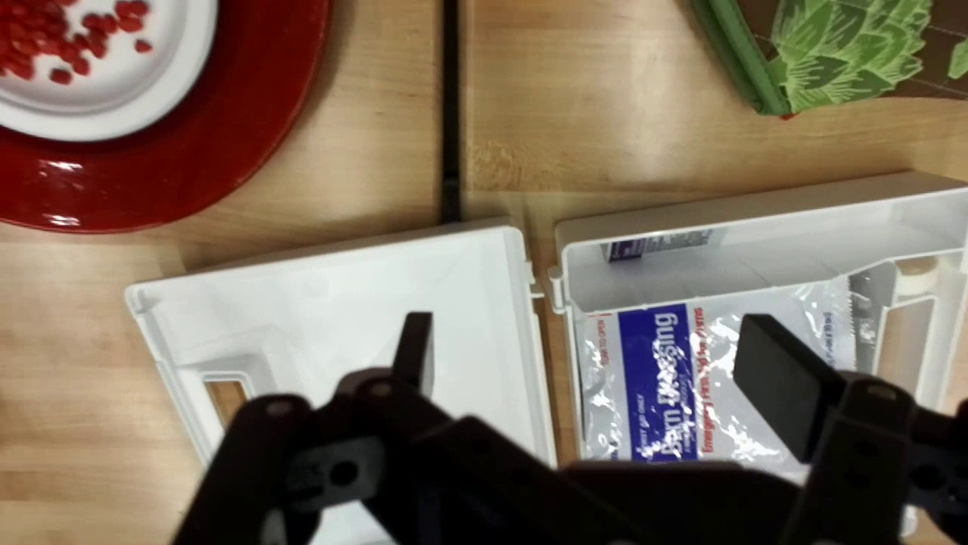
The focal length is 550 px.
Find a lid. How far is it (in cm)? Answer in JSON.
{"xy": [277, 324], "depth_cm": 31.8}
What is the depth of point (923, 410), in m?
0.12
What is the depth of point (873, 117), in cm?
29.1
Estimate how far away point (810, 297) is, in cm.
28.9
